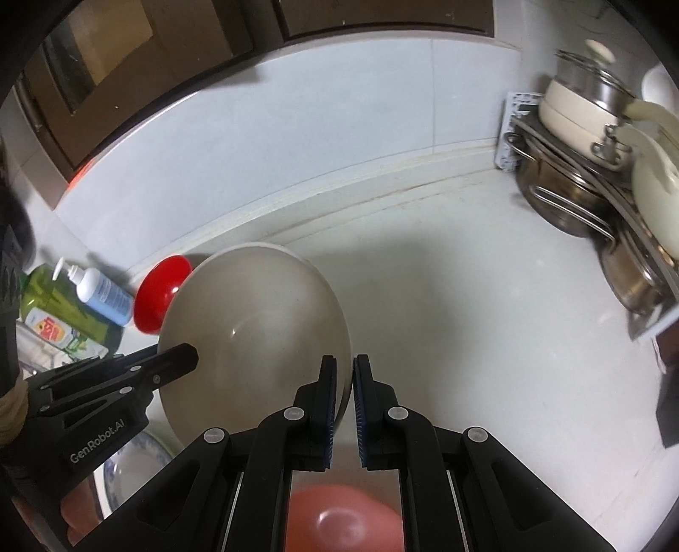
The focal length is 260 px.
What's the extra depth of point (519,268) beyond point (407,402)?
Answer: about 2.0in
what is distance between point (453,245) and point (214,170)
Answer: about 12.9in
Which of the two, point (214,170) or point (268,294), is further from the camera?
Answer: point (214,170)
